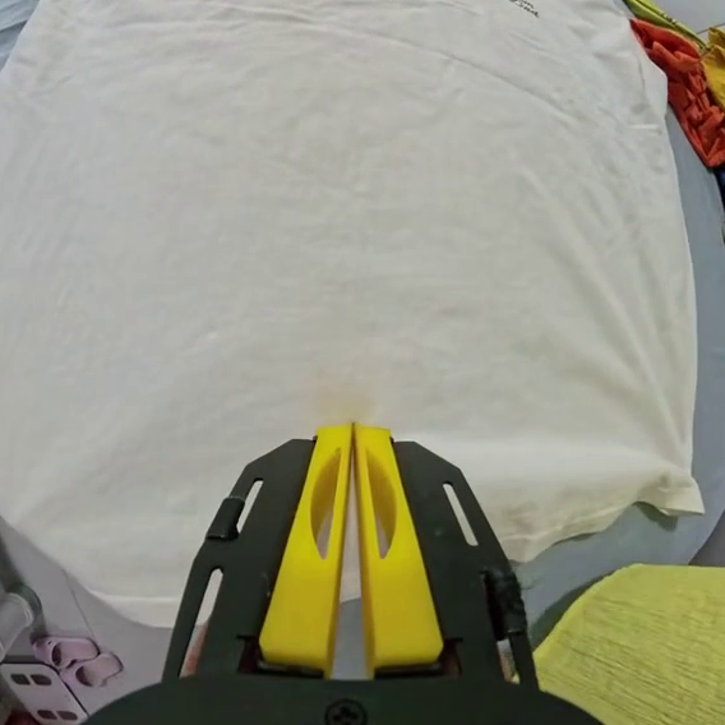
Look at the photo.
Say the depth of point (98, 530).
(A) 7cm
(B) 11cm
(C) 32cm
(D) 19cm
D
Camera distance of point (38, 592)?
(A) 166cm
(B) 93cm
B
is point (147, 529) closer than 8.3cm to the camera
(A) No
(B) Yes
A
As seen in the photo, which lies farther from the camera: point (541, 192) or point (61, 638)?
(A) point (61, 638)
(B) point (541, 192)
A
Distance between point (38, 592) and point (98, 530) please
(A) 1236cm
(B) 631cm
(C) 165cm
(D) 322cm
C
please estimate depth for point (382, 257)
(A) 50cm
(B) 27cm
B
